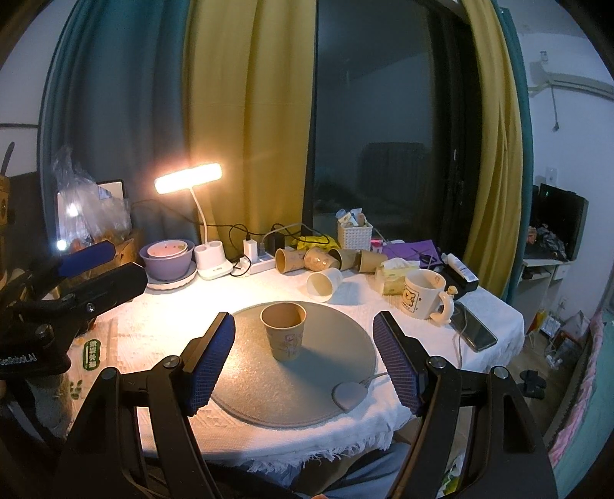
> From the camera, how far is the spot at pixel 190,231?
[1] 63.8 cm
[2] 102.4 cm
1
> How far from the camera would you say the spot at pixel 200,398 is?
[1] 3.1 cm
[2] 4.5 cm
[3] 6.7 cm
3
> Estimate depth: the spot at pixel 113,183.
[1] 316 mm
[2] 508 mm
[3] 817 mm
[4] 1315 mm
2
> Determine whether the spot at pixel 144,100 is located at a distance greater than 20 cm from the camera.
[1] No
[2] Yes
2
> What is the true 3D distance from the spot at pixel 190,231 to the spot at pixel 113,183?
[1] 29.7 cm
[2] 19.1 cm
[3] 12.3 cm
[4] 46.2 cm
1
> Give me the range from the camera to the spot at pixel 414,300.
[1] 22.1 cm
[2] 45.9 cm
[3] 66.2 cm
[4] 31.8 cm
2
